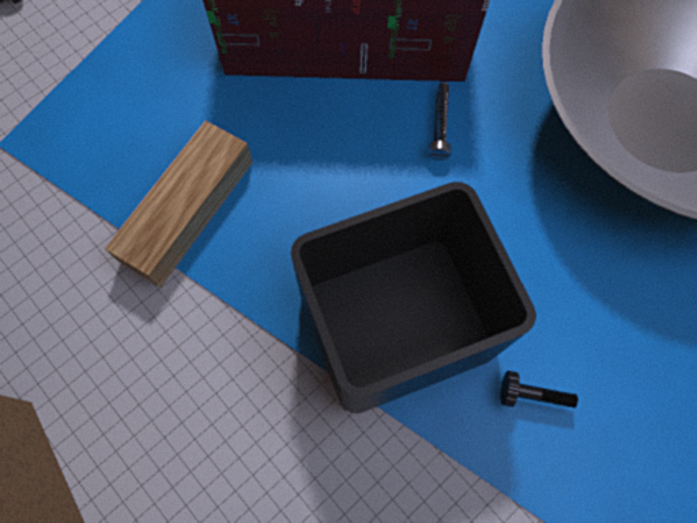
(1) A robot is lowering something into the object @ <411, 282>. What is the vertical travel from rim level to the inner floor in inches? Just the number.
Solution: 2
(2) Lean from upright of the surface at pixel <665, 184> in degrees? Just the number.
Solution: 52
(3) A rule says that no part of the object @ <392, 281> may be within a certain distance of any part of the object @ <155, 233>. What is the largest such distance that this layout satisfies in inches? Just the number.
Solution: 2
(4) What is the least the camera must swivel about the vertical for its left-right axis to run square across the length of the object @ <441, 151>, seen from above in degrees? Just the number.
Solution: 5
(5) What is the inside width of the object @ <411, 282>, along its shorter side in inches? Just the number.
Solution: 2
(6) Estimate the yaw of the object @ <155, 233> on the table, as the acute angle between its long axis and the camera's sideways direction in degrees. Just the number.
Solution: 59
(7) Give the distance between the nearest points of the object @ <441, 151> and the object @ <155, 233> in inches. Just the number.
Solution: 3
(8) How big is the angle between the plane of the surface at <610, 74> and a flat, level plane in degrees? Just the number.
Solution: 35
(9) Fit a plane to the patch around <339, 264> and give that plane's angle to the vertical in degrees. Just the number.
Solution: 0
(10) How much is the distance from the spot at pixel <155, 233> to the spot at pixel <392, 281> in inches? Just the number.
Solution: 4
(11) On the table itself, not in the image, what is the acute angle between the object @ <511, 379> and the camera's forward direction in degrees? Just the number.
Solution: 81
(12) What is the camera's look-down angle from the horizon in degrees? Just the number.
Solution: 70
